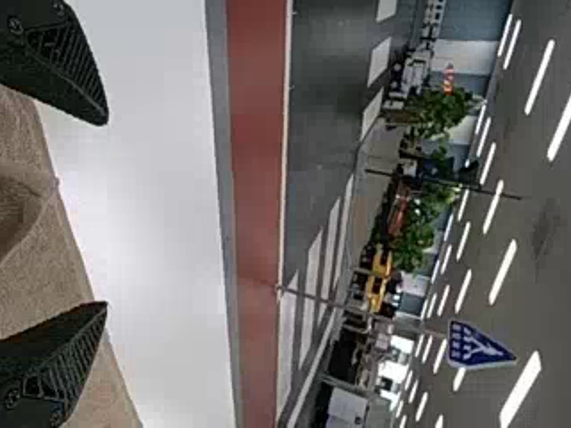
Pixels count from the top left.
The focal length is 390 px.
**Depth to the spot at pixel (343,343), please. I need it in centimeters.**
Around 958.6 cm

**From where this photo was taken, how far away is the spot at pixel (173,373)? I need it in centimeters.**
Around 48.1 cm

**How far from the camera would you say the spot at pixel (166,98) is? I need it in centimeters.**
Around 35.3 cm

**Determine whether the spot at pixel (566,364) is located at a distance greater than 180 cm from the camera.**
Yep

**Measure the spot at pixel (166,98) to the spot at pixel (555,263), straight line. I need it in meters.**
Around 5.409 m

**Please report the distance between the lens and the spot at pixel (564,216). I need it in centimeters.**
Around 470.0 cm

